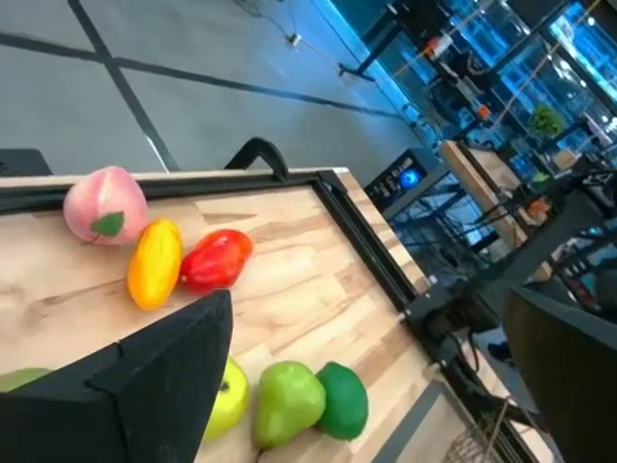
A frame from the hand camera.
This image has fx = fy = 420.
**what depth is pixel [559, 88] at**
4.00 m

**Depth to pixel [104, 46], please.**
2.20 m

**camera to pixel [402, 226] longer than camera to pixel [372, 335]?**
yes

